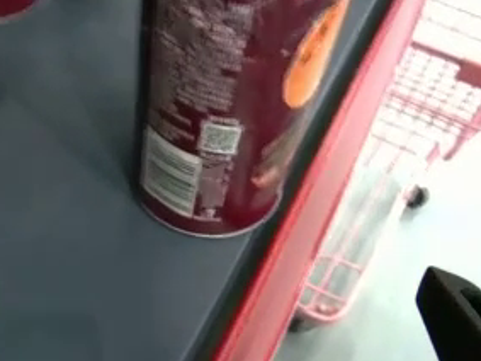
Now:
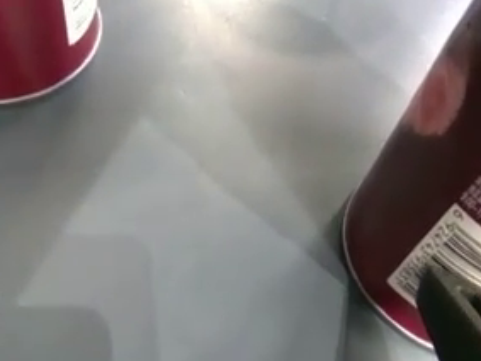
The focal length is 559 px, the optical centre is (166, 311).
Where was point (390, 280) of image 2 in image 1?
[145, 186]
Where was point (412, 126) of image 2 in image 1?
[137, 91]
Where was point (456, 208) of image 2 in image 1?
[148, 126]
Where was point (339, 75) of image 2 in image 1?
hidden
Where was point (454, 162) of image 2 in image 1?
[143, 102]
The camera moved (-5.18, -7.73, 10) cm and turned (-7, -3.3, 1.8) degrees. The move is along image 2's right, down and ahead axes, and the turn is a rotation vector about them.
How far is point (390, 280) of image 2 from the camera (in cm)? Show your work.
Same point in image 1: (145, 186)
Lens distortion: small
Corrected for the turn = (145, 186) rotated by (7, 3.3, -1.8) degrees = (172, 112)
Parallax in x = 172 - 390 = -218 px
Pixels from centre = 172 - 166 = 6 px
Depth = (focal length * move right - pixels from centre * move ahead) / parallax = (559 * (-5.18) - 6 * 10) / (-218) = (-2895.62 - 60) / (-218) = -2955.62 / (-218) = 13.6 cm
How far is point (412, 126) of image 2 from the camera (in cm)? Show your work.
Same point in image 1: (137, 91)
Lens distortion: small
Corrected for the turn = (137, 91) rotated by (7, 3.3, -1.8) degrees = (160, 9)
Parallax in x = 160 - 412 = -252 px
Pixels from centre = 160 - 166 = -6 px
Depth = (focal length * move right - pixels from centre * move ahead) / parallax = (559 * (-5.18) - (-6) * 10) / (-252) = (-2895.62 - (-60)) / (-252) = -2835.62 / (-252) = 11.3 cm
